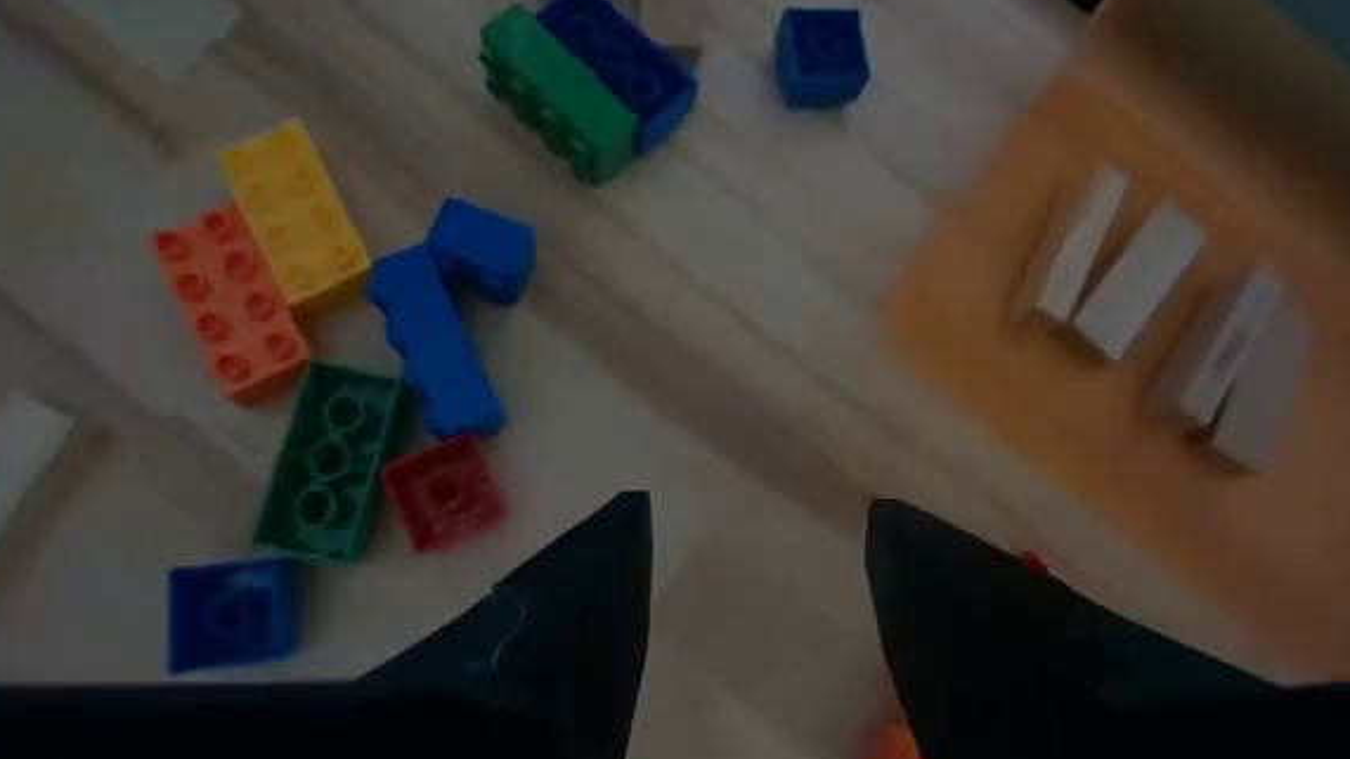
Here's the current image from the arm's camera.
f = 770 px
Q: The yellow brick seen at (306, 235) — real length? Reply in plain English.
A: The actual length of the yellow brick seen at (306, 235) is close to 6.7 centimetres.
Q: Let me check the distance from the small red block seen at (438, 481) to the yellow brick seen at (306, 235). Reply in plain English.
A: The actual distance between the small red block seen at (438, 481) and the yellow brick seen at (306, 235) is close to 9.9 centimetres.
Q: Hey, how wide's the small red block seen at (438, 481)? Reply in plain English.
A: Width-wise, the small red block seen at (438, 481) comes in at 3.2 centimetres.
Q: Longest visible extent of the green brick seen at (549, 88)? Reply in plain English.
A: Physically, the green brick seen at (549, 88) is about 7.0 centimetres in length.
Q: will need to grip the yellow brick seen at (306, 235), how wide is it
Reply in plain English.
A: Edge to edge, the yellow brick seen at (306, 235) spans 3.0 centimetres.
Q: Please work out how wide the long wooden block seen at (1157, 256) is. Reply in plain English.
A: Measured across, the long wooden block seen at (1157, 256) comes to 2.5 centimetres.
